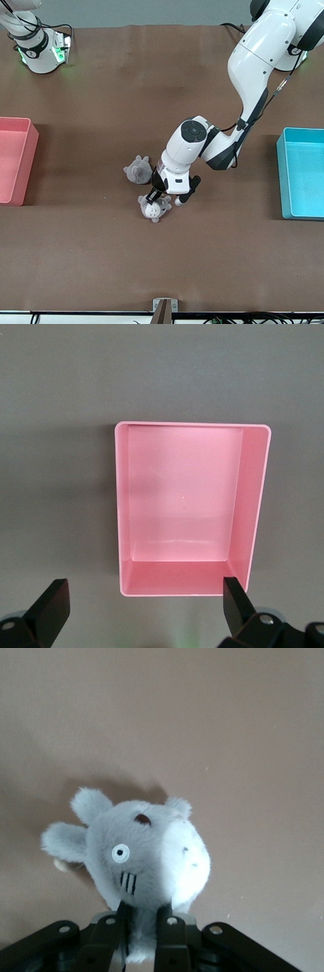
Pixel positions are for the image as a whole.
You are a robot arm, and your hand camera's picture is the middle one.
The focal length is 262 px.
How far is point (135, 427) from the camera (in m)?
0.49
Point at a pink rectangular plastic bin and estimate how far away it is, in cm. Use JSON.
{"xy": [189, 509], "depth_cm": 54.3}
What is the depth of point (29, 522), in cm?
54.1
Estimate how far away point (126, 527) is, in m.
0.51
